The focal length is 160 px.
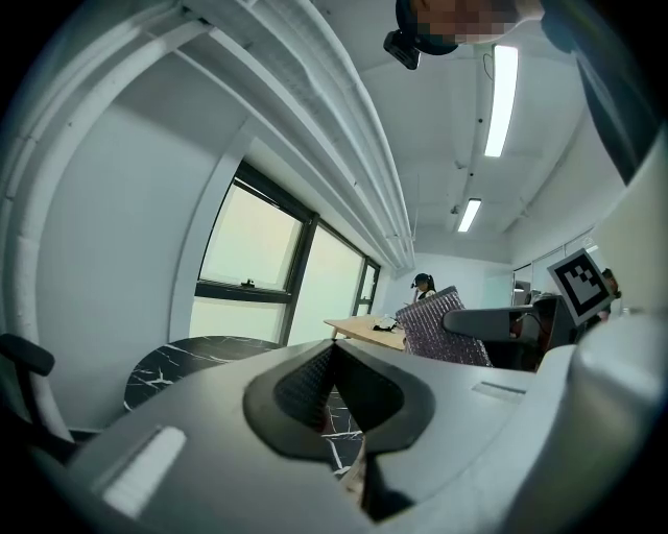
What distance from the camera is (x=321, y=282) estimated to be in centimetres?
198.2

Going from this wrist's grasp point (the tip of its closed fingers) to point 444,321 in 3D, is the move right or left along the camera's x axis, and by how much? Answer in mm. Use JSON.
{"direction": "right", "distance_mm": 123}

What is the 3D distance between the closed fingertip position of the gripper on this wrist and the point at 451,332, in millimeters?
134

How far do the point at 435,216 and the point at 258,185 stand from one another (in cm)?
403.5

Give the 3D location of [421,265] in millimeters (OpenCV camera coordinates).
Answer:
(2472, 52, 4096)

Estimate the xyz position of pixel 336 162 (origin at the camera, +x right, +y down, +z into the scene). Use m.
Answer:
(0.026, -0.792, 1.102)

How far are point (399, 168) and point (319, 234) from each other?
190.3 centimetres

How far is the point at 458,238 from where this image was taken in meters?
3.79

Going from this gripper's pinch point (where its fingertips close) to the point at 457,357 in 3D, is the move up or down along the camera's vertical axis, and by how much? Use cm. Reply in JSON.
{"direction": "down", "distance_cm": 5.2}

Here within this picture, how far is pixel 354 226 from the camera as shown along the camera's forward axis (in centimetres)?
180.5

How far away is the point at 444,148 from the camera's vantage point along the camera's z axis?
166.7 cm

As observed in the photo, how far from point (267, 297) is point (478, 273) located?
4.94m

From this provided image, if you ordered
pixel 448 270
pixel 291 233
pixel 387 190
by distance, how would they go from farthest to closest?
pixel 448 270
pixel 291 233
pixel 387 190

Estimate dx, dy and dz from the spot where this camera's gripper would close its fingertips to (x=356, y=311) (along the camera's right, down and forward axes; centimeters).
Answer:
(43.4, 86.3, 280.8)

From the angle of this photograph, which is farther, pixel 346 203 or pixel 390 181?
pixel 346 203

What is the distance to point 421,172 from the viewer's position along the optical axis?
7.518 feet

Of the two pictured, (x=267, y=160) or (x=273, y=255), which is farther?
(x=273, y=255)

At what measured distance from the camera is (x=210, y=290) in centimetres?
86.0

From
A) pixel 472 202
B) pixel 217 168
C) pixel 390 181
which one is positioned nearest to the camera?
pixel 217 168

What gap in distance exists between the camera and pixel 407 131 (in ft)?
5.34

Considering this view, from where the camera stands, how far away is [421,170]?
2239mm

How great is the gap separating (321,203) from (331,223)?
0.47m

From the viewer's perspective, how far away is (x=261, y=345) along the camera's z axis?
0.74 meters

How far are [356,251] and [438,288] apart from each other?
9.262 ft

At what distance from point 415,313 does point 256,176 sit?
4.153 feet

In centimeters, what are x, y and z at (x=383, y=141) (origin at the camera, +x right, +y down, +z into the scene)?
(30.9, -75.5, 80.1)
